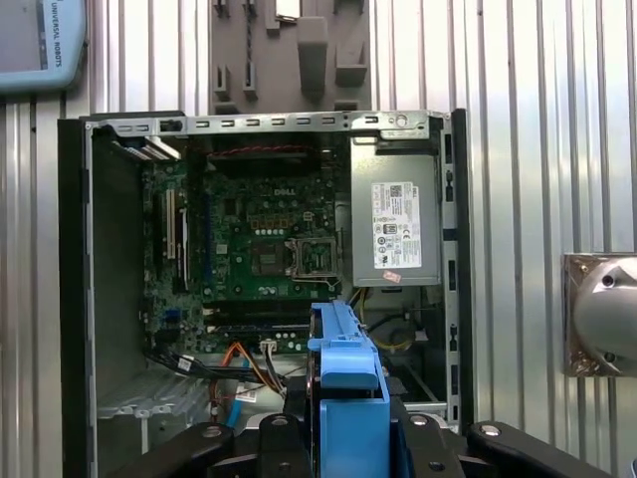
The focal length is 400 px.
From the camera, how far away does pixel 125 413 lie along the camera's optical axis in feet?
1.161

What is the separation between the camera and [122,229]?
0.434m

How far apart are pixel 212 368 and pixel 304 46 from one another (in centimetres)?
35.2

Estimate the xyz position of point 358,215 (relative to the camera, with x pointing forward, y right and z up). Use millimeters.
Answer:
(357, 39, 25)

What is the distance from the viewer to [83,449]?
1.112 feet

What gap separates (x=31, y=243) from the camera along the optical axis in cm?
51.8

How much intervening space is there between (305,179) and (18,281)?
0.402 metres

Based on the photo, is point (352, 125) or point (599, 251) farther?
point (599, 251)

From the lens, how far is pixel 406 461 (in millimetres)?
100

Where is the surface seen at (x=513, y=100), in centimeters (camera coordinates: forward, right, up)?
(52.0, 26.2, 19.0)

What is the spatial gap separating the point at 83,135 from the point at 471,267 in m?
0.361

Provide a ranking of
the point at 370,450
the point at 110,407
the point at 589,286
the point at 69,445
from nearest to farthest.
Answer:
the point at 370,450 < the point at 69,445 < the point at 110,407 < the point at 589,286

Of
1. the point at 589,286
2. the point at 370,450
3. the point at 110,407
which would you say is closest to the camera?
the point at 370,450

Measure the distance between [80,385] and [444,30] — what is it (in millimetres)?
585

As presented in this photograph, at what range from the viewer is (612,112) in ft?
1.704

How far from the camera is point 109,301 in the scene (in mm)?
386

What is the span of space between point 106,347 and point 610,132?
657 mm

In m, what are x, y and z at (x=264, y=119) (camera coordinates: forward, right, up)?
(0.343, -0.045, 0.107)

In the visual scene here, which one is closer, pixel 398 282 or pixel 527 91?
pixel 398 282

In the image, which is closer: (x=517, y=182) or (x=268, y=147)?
(x=268, y=147)

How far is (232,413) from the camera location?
0.451m

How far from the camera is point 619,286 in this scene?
462 millimetres

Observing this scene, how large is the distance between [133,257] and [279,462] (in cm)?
43.1
